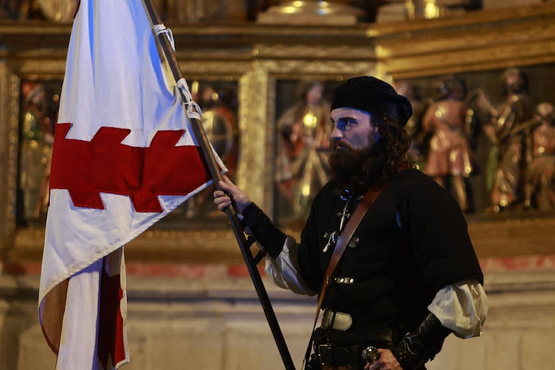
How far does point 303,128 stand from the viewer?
1605 cm

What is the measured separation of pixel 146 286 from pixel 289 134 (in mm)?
1319

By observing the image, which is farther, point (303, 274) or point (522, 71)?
point (522, 71)

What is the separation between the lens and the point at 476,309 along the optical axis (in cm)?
784

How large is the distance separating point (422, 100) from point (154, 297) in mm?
2040

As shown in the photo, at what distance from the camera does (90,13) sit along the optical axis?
32.0 ft

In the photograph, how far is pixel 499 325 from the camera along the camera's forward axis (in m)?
14.5

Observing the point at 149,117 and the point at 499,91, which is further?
the point at 499,91

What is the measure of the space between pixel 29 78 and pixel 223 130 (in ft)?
4.60

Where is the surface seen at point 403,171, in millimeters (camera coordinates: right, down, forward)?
(412, -45, 8431)

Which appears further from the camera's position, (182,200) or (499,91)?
(499,91)

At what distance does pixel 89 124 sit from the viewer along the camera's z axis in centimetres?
960

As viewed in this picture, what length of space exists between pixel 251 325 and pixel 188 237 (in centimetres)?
92

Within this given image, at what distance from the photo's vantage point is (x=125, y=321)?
9.58 m

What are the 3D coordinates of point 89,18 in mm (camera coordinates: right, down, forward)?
(-708, -627, 9745)

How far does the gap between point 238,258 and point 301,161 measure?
0.72 metres

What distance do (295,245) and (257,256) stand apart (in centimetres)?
20

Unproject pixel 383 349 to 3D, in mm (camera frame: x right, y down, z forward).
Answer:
(325, 505, 7932)

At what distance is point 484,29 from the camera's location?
50.1ft

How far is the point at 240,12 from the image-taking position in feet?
55.4

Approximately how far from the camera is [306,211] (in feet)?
52.6
